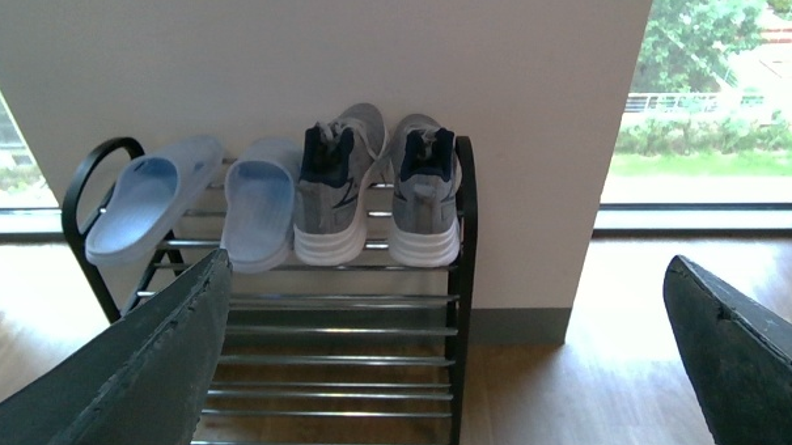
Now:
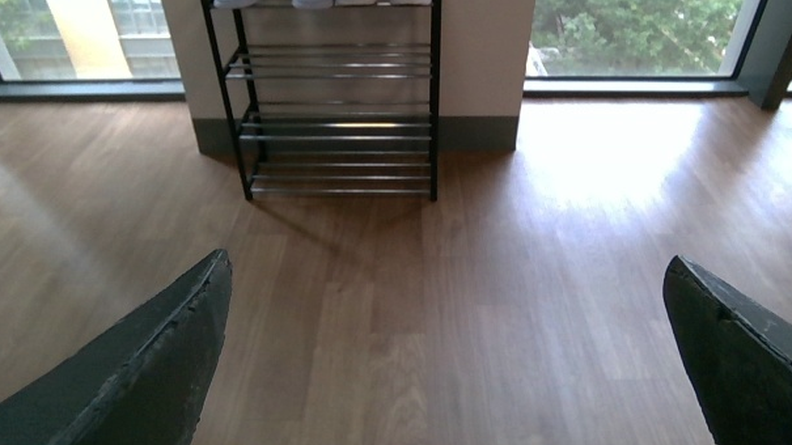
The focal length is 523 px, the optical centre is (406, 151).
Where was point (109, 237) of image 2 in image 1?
hidden
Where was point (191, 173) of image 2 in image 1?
hidden
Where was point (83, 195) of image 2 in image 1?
hidden
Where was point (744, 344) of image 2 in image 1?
on the gripper
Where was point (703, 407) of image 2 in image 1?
on the gripper
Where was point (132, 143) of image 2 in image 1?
hidden
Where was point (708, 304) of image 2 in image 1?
on the gripper
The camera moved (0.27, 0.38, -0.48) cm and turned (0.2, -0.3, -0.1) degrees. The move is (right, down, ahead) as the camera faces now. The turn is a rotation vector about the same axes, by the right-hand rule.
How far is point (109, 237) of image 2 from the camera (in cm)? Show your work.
In image 1: hidden, so can't triangulate
Depth by eye ≈ 120.4 cm
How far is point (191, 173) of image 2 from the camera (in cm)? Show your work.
In image 1: hidden, so can't triangulate
Depth by eye ≈ 142.2 cm
